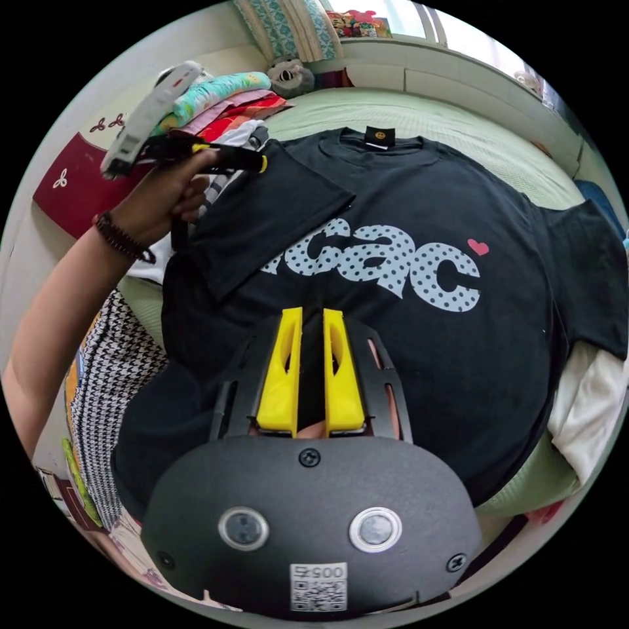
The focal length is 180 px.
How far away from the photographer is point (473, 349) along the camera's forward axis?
149 mm

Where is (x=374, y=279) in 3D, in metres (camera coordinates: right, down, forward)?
(0.062, -0.043, 0.193)

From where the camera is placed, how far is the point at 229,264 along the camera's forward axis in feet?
0.802

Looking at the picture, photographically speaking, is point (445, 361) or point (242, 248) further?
point (242, 248)

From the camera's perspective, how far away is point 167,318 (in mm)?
263

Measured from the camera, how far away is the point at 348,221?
0.223m

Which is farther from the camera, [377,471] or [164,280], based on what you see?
[164,280]

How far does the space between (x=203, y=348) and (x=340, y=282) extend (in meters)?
0.205

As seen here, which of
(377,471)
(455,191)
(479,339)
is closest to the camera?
(377,471)

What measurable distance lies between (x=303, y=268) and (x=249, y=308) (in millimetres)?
85

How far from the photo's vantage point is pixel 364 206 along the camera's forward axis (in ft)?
0.739

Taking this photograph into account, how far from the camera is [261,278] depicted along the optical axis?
23.1 centimetres

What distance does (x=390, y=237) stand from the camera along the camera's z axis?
20.5cm

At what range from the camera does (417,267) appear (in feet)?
0.626

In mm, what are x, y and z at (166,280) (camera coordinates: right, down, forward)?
(-273, -68, 263)

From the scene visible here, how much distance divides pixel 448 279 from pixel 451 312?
41mm

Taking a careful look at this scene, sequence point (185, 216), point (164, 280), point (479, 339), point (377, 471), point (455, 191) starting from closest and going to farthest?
point (377, 471) < point (479, 339) < point (185, 216) < point (455, 191) < point (164, 280)

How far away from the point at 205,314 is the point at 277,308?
4.80 inches

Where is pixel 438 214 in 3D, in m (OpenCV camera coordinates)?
(0.171, -0.147, 0.202)

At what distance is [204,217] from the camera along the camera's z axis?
0.274 meters

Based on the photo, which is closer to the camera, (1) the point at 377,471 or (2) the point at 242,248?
(1) the point at 377,471

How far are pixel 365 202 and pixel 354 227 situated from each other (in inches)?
1.97

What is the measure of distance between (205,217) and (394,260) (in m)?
0.330
